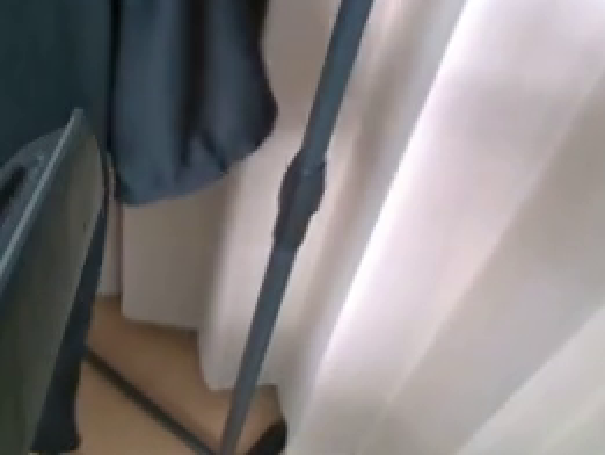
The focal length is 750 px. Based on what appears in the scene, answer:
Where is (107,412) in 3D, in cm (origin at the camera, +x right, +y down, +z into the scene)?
(-30.9, 29.3, 122.3)

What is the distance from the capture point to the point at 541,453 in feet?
3.020

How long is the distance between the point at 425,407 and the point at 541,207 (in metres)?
0.379

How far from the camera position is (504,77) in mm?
646

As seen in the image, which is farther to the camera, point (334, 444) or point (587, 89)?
point (334, 444)

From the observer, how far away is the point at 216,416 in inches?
49.27

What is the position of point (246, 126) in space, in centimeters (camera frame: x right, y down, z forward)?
(-4.3, -8.0, 59.1)

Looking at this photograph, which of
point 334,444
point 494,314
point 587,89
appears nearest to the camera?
point 587,89

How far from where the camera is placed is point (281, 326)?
3.643 feet

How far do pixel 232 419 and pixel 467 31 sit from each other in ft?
1.679

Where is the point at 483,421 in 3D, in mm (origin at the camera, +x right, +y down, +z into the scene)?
(212, 226, 885)

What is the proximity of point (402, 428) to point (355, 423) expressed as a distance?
0.294ft

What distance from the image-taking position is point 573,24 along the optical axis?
0.597m

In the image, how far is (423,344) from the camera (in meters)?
0.970

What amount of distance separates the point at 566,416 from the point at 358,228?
0.315 meters

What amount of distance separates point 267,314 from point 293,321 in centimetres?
39.3

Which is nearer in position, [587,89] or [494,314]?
[587,89]

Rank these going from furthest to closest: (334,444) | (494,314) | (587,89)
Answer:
(334,444) > (494,314) > (587,89)

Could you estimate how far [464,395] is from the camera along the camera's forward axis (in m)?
0.914

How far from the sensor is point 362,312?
912 mm

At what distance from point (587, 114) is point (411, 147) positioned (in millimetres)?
159

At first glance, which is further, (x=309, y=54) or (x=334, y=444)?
(x=334, y=444)

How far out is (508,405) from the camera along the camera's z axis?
840 mm
